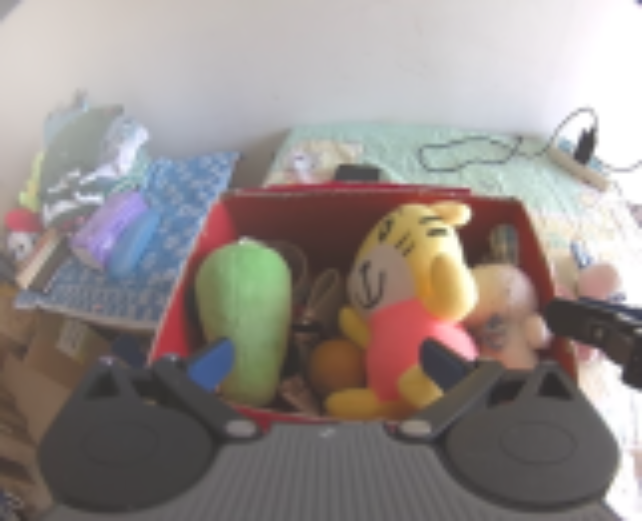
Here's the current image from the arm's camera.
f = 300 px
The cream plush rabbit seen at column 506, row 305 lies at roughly 7.3 inches from the camera.
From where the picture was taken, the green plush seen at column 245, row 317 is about 7.7 inches away.
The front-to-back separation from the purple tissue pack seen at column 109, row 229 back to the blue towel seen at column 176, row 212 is 3.1 inches.
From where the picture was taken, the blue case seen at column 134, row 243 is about 16.2 inches away.
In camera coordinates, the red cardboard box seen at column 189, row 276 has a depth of 8.5 inches.
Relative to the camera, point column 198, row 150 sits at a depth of 26.2 inches.
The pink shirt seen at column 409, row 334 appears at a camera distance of 7.3 inches.
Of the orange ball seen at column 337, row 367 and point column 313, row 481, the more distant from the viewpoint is the orange ball seen at column 337, row 367.
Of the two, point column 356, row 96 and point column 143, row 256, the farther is point column 356, row 96.
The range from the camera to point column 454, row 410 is 2.5 inches.
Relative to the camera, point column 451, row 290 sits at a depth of 6.7 inches.
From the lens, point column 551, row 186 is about 17.0 inches away.
